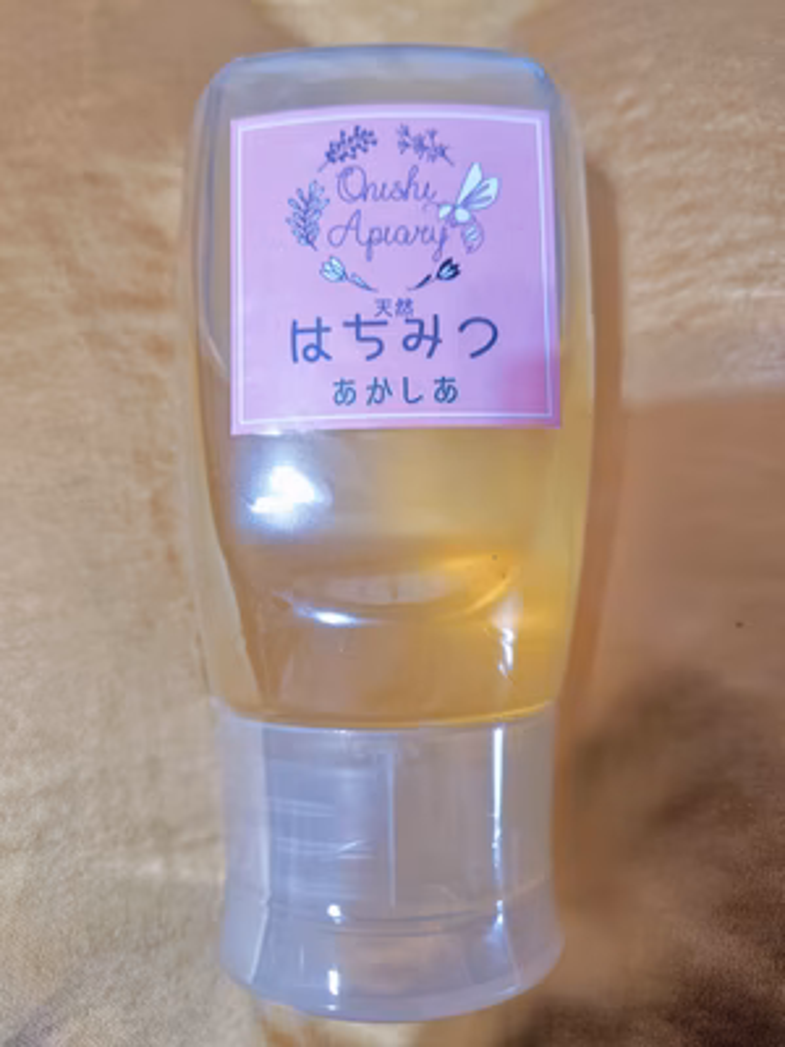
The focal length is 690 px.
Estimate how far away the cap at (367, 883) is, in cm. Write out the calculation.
Edge pixels: (224, 881), (553, 881)
Real size ≈ 6.1 cm
Size in the image = 553 - 224 = 329 px
Distance from the camera = focal length × real size / size in the image = 690 × 6.1 / 329 = 12.8 cm
